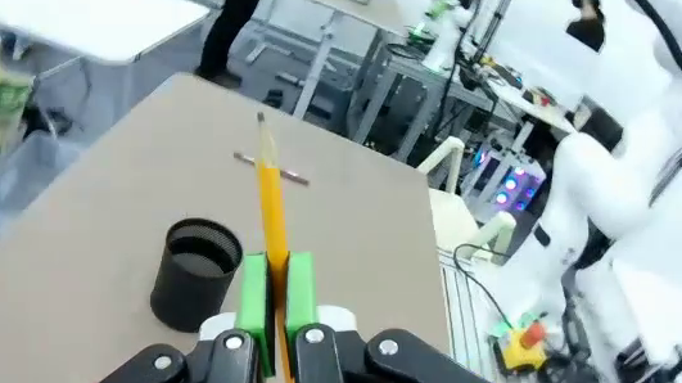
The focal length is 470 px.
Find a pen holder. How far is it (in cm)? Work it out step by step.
Position in the image: (202, 257)
Opposite edges: (170, 326), (214, 223)
Size in the image = sqrt((214 - 170)^2 + (326 - 223)^2) = 112 px
Physical size: about 12.6 cm
Depth = focal length * physical size / size in the image = 470 * 12.6 / 112 = 52.9 cm
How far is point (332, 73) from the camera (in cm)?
359.8
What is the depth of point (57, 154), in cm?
189.7
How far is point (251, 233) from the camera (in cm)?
66.6
